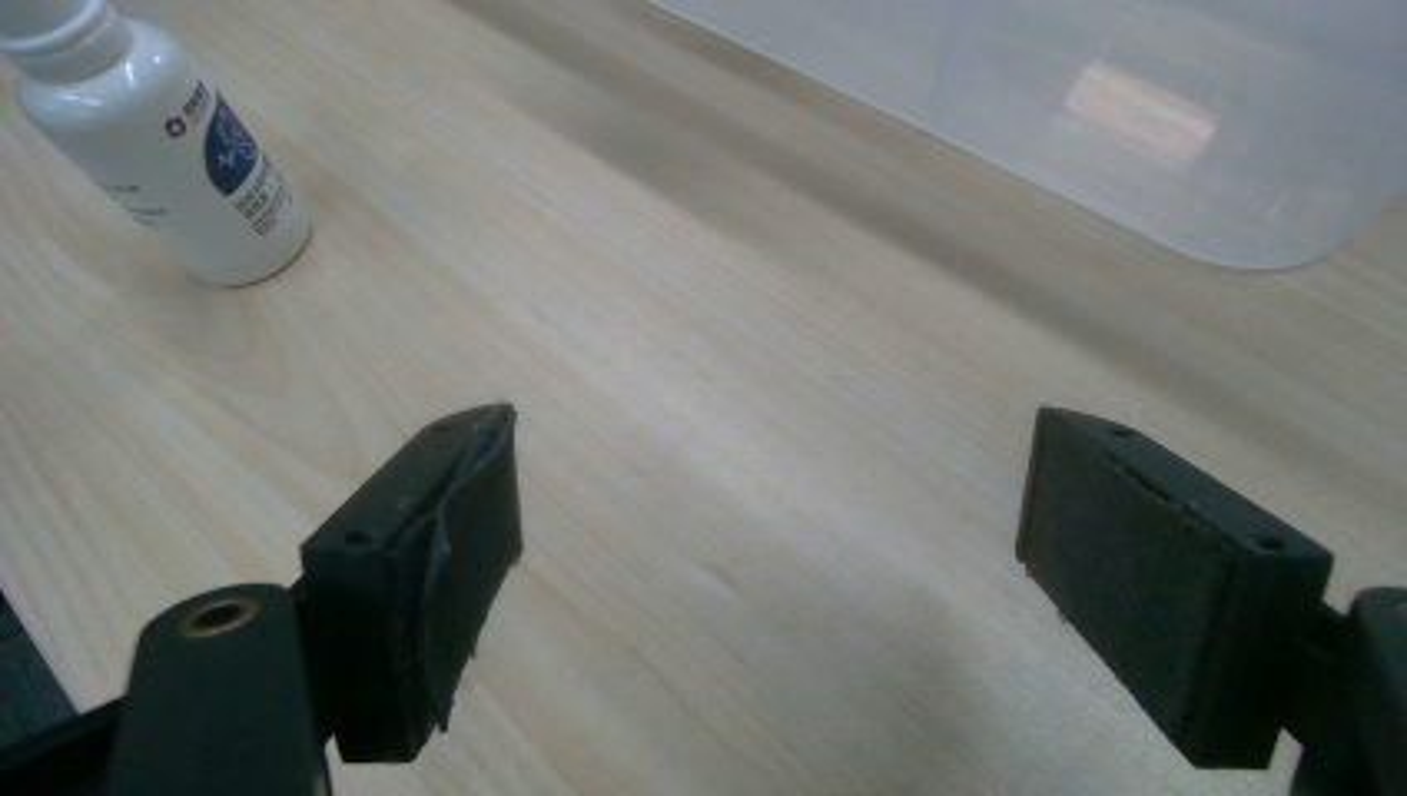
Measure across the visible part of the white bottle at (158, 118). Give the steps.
Real span ≈ 3.1 cm
Edges: (96, 181), (204, 73)
Apparent span = √((204 − 96)² + (181 − 73)²) = 153 px
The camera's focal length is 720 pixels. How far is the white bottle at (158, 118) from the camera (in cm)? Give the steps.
Distance = focal length × real span ÷ apparent span = 720 × 3.1 ÷ 153 = 14.6 cm
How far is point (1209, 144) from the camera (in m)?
0.177
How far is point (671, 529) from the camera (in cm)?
13.8
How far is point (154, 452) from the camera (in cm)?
15.2
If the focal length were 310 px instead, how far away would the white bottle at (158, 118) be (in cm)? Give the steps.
Distance = focal length × real span ÷ apparent span = 310 × 3.1 ÷ 153 = 6.3 cm
